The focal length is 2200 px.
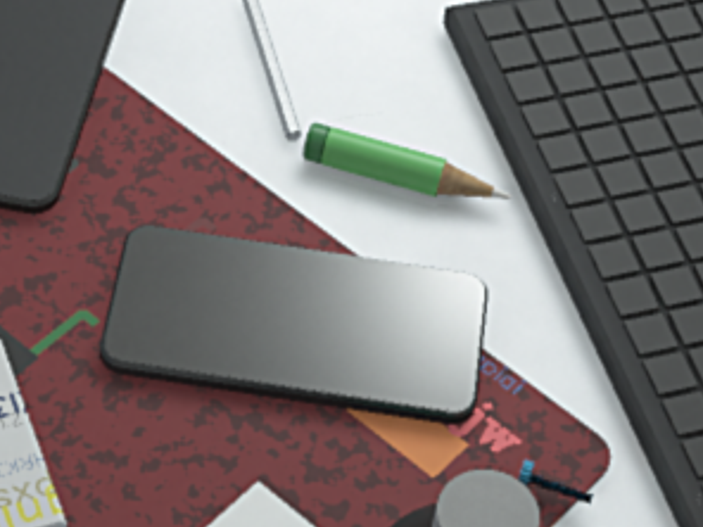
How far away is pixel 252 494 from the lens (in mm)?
805

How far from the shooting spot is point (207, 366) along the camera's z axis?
828 millimetres

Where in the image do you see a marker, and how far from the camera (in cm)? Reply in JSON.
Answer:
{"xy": [393, 164], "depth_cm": 89.4}

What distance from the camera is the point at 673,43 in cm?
94.6

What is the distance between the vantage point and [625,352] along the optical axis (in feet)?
2.777

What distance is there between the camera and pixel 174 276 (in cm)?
85.3

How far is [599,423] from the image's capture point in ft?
2.763
